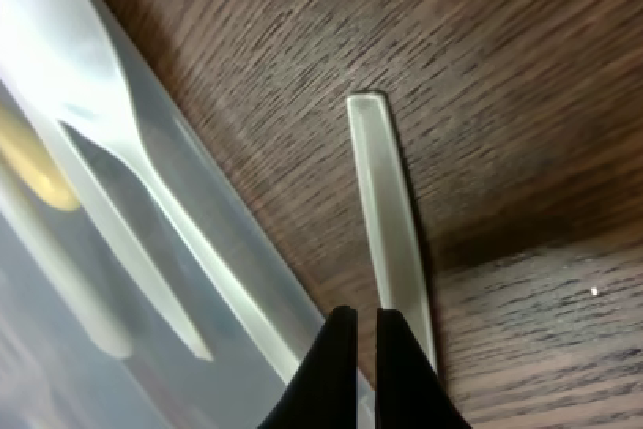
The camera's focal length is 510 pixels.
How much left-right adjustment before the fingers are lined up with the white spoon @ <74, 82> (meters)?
left: 0.067
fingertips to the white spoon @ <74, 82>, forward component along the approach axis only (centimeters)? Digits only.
4.0
